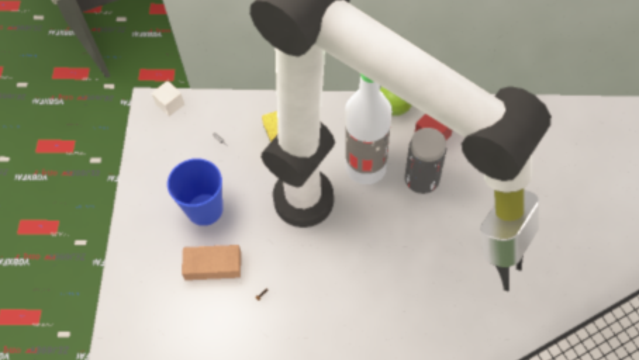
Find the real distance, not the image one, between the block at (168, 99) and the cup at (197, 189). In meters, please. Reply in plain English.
Approximately 0.19 m.
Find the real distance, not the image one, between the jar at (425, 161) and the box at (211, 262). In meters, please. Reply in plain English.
Approximately 0.40 m.
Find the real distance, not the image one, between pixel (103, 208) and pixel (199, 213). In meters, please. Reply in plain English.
Approximately 0.87 m.
